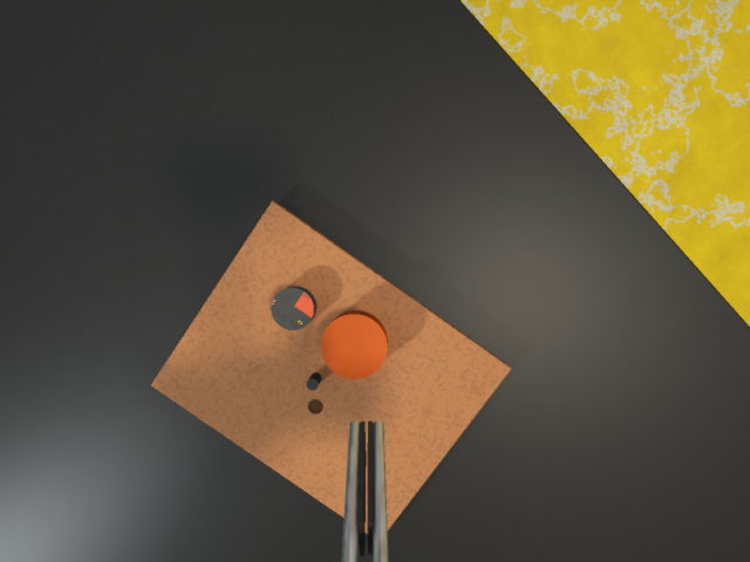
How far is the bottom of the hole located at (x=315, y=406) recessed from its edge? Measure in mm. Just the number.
4

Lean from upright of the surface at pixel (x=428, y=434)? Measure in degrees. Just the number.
90

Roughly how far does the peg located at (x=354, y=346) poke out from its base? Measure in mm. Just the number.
14

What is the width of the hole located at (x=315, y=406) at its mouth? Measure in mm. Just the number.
10

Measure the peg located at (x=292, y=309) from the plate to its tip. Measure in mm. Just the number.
10

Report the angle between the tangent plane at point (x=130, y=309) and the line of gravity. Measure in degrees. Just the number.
90

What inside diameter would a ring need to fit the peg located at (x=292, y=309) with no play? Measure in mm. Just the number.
26

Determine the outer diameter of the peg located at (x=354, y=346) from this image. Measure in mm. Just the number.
39

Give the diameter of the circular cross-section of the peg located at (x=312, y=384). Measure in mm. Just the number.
7

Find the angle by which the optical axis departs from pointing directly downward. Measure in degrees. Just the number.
6

